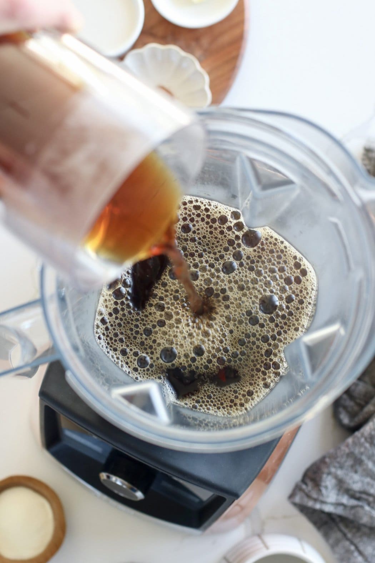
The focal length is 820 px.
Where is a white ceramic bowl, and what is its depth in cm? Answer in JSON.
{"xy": [172, 73], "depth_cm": 83.8}
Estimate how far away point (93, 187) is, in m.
0.469
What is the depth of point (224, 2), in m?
0.847
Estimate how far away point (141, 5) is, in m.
0.835
